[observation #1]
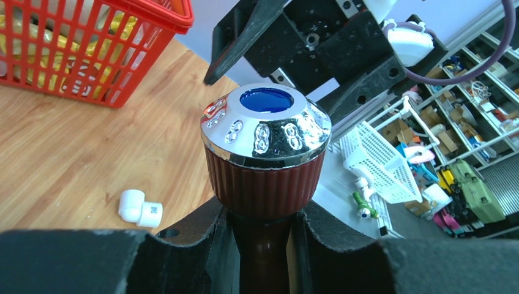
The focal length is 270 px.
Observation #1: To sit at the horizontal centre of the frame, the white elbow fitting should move right.
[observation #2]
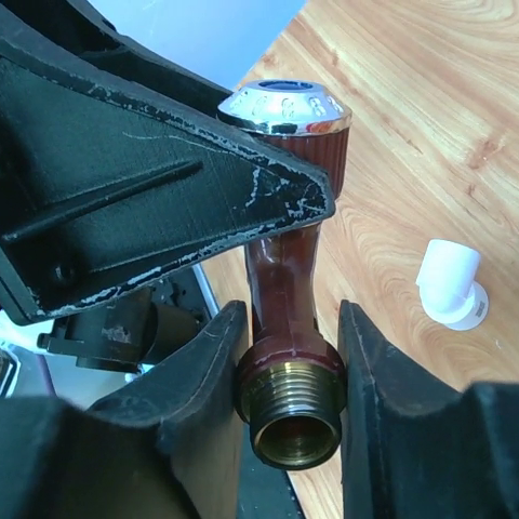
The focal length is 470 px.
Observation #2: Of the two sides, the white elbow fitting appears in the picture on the right.
